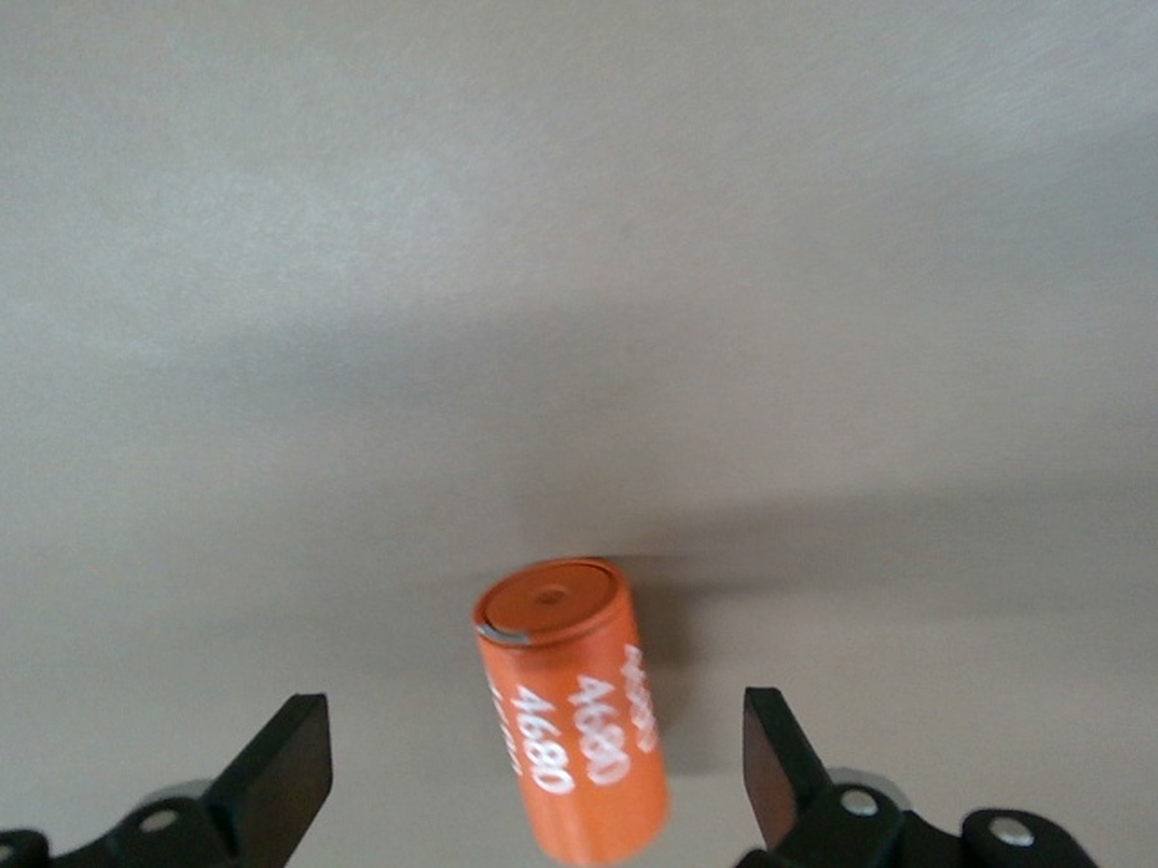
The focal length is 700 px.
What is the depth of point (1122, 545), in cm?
18.6
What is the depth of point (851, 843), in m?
0.095
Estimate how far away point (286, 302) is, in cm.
21.2
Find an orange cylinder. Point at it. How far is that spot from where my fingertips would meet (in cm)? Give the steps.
Where the fingertips would meet: pixel (540, 706), depth: about 16.4 cm
Orange cylinder: pixel (556, 632), depth: about 18.8 cm
Ahead = object depth - fingertip depth = 18.8 - 16.4 = 2.4 cm
Right of the fingertips: about 0.3 cm
Down from the fingertips: about -1.1 cm
Distance = sqrt(ahead^2 + right^2 + down^2) = sqrt(2.4^2 + 0.3^2 + (-1.1)^2) = 2.7 cm
